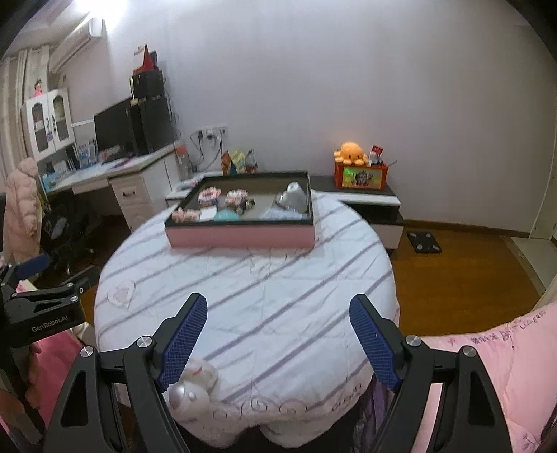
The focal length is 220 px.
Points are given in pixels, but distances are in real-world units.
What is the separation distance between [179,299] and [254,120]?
135.0cm

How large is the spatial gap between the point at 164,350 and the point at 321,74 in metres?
1.511

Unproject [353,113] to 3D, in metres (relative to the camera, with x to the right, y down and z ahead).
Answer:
(0.488, -0.745, 1.260)

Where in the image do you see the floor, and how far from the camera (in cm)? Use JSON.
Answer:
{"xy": [461, 272], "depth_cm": 115.2}

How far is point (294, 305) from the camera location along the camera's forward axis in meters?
0.284

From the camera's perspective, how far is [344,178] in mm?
1302

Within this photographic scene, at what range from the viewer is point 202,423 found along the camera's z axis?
0.530 feet

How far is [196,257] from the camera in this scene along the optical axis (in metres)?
0.379

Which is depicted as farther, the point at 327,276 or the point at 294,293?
the point at 327,276

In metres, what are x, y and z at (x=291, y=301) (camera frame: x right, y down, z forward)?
(0.017, 0.102, 0.289)

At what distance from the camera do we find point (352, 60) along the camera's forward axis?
1.053 metres

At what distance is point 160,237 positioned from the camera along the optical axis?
437 millimetres

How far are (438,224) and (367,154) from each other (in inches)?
36.45

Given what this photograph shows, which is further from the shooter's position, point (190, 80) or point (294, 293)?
point (190, 80)

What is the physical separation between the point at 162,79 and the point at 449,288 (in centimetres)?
237.3

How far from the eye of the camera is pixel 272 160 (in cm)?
151.2

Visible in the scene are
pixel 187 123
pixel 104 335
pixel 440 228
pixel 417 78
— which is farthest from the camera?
pixel 440 228

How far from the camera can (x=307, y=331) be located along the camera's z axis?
24.8 centimetres
